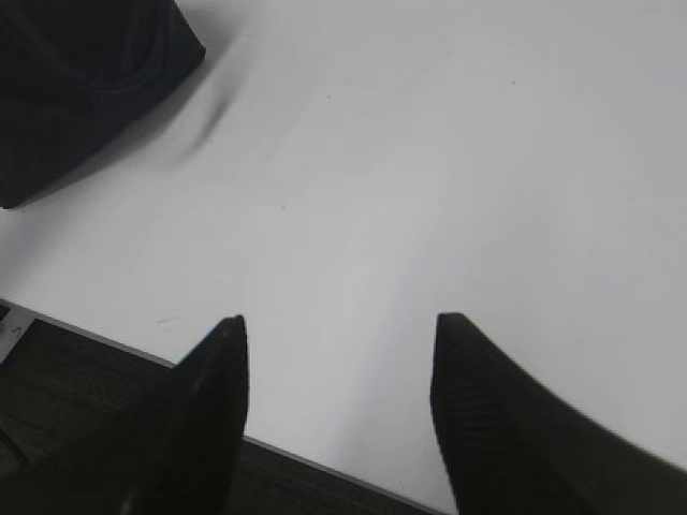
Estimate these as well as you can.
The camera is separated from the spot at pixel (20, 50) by 338 mm.
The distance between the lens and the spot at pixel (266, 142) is 460 mm.
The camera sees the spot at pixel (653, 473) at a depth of 64 mm.
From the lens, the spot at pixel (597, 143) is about 466 mm away.
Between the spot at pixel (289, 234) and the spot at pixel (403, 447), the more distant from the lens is the spot at pixel (289, 234).
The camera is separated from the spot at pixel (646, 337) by 363 mm.
